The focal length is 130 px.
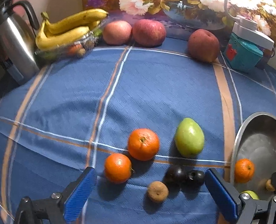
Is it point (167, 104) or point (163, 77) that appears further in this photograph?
point (163, 77)

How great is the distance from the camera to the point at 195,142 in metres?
0.14

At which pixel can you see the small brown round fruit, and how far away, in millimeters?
(157, 191), 123 millimeters

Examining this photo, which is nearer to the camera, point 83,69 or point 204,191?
point 204,191

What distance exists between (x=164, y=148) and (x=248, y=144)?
0.15 metres

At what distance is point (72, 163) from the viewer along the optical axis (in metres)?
0.16

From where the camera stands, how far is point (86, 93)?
219mm

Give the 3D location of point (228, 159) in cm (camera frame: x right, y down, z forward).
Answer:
(13.7, 6.8, 15.0)

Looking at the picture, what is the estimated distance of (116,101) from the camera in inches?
8.05

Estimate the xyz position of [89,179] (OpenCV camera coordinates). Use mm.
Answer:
(-41, 54, 91)

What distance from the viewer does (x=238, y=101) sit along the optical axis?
0.20m

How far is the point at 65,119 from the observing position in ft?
0.64

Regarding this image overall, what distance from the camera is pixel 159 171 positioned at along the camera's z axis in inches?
5.98

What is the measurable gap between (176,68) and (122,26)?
6.36 inches

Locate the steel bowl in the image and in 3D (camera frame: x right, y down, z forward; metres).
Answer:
(240,133), at (0.143, 0.025, 0.138)

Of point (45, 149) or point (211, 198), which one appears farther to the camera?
point (45, 149)

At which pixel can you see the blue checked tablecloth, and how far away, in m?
(147, 95), 0.207 m

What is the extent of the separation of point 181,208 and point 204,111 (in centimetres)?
14.9

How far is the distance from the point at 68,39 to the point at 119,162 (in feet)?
0.93

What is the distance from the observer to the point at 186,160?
15.6cm
